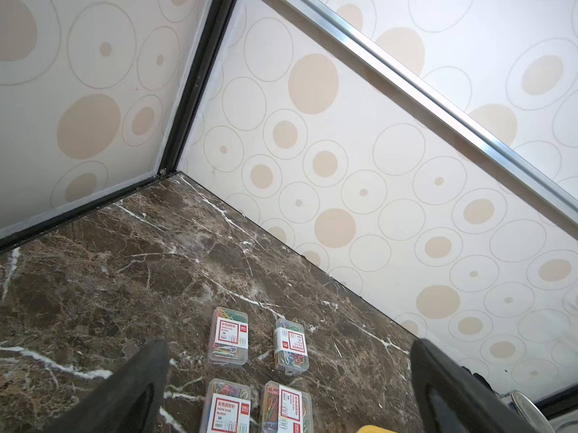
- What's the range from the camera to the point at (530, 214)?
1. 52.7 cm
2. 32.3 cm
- 1.
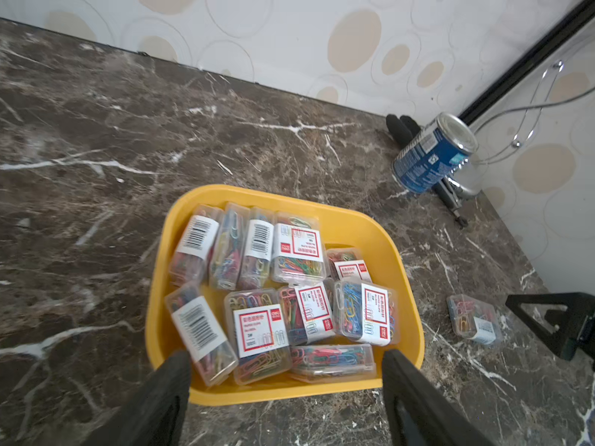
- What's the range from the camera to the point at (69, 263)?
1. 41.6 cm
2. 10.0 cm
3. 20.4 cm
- 3.
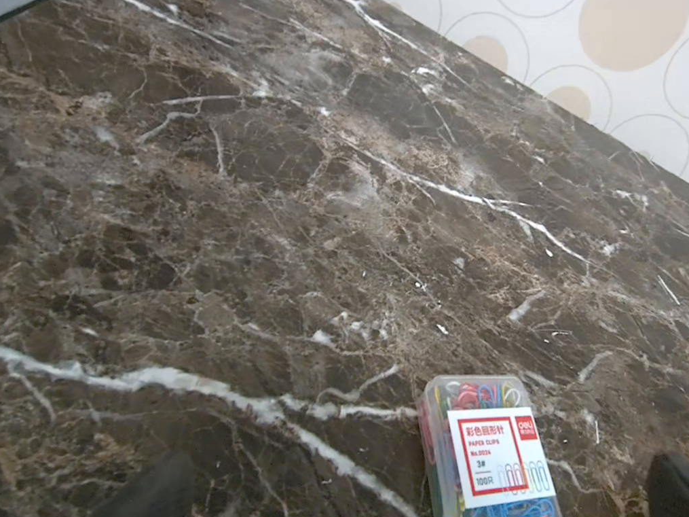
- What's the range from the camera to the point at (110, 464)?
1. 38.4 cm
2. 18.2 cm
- 2.
